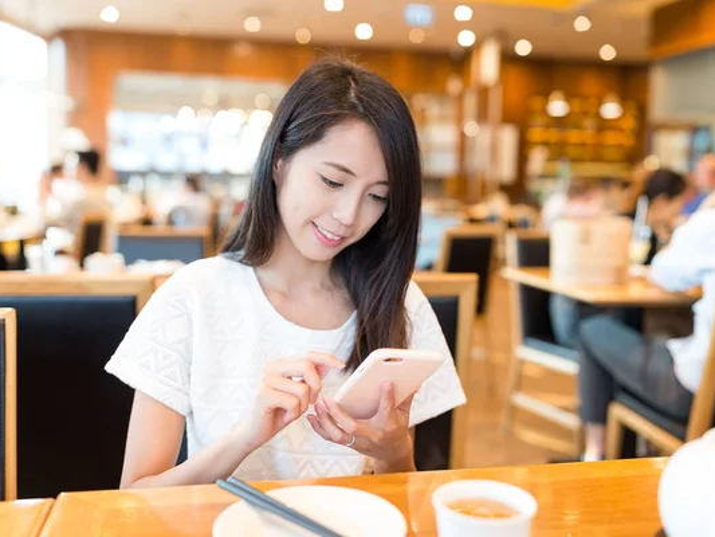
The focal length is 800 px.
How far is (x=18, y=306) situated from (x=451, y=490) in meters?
1.16

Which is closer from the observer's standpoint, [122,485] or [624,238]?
[122,485]

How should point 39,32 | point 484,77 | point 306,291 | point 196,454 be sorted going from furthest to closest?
point 39,32
point 484,77
point 306,291
point 196,454

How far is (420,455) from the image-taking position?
1759 mm

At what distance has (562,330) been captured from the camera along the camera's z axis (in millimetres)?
3423

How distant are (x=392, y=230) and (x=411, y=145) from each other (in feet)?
0.53

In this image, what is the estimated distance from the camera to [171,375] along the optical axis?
48.0 inches

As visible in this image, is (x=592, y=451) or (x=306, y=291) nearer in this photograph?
(x=306, y=291)

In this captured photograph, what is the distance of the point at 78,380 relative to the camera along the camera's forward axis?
5.43 feet

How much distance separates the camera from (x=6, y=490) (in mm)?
1106

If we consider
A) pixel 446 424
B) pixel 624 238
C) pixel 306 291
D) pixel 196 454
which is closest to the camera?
pixel 196 454

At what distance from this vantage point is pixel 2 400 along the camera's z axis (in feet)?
3.59

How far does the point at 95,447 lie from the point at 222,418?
558 millimetres

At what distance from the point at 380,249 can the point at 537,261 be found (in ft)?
8.23

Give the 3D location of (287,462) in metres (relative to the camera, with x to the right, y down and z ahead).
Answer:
(-0.11, 0.31, 1.28)

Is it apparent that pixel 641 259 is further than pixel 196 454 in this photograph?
Yes

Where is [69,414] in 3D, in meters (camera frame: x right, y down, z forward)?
(-0.59, 0.30, 1.65)

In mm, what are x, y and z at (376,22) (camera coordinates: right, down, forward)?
(238, -3107, 10083)

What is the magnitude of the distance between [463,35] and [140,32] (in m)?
4.66

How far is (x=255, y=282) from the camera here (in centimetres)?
133

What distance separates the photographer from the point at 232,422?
1257mm

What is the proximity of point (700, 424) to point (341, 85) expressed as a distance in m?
1.42

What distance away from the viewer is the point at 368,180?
4.01ft
